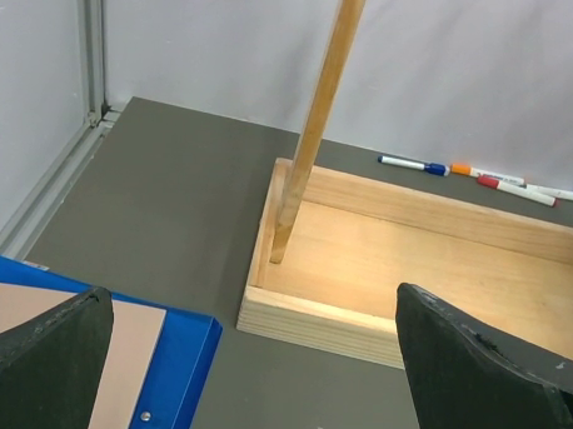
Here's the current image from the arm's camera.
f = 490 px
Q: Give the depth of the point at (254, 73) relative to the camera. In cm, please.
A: 72.5
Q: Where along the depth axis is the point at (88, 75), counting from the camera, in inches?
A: 28.1
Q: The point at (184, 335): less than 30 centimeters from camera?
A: No
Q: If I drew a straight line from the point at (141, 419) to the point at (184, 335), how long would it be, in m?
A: 0.088
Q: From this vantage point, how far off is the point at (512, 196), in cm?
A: 77.4
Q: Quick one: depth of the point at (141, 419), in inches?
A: 14.9
